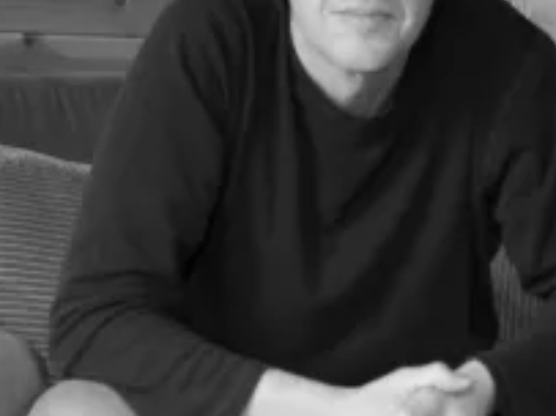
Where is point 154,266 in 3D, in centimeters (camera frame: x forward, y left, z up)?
(218, 12, -6)

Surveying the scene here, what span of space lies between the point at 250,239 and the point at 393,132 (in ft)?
0.64

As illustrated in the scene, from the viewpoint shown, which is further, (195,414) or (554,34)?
(554,34)

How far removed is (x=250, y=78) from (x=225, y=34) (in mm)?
54

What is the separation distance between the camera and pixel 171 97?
88.5 inches

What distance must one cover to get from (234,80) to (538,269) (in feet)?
1.29

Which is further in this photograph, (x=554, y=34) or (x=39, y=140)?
(x=554, y=34)

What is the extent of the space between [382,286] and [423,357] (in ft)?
0.30

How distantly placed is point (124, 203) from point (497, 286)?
913mm

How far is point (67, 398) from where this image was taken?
2.11 meters

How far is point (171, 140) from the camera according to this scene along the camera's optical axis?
223cm

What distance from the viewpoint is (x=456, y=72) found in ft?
7.83

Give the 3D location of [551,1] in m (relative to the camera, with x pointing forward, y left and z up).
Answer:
(3.94, -0.50, 0.38)

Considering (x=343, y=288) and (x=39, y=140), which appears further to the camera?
(x=39, y=140)

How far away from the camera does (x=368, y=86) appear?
2326 mm

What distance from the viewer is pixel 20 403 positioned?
216cm

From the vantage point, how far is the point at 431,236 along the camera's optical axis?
233 centimetres

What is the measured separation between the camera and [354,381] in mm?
2302

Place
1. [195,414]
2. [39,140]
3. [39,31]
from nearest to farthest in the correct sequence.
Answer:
1. [195,414]
2. [39,140]
3. [39,31]

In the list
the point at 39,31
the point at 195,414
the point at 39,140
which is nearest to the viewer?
the point at 195,414

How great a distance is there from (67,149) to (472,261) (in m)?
0.72

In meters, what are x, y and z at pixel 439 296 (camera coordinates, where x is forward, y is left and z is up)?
(2.34, -0.17, -0.10)

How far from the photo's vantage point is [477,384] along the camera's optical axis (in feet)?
6.99
